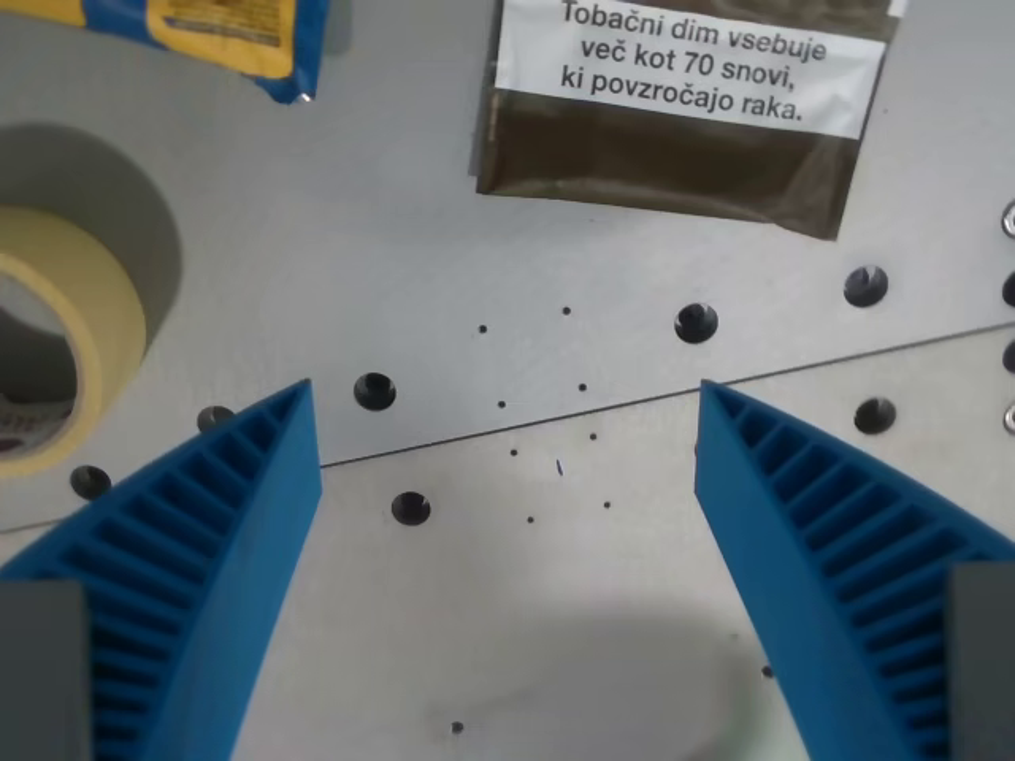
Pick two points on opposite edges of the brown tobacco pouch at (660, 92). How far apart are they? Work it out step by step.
Real size ~ 14.3 cm
Edge pixels: (490, 69), (866, 120)
Apparent size = sqrt((866 - 490)**2 + (120 - 69)**2) = 379 px
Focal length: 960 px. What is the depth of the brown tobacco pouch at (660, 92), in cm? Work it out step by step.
Depth = focal length * real size / apparent size = 960 * 14.3 / 379 = 36.2 cm
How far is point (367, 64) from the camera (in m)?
0.358
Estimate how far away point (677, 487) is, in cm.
43.6
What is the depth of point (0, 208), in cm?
37.2
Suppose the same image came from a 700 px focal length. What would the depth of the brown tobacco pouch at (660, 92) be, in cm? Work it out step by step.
Depth = focal length * real size / apparent size = 700 * 14.3 / 379 = 26.4 cm
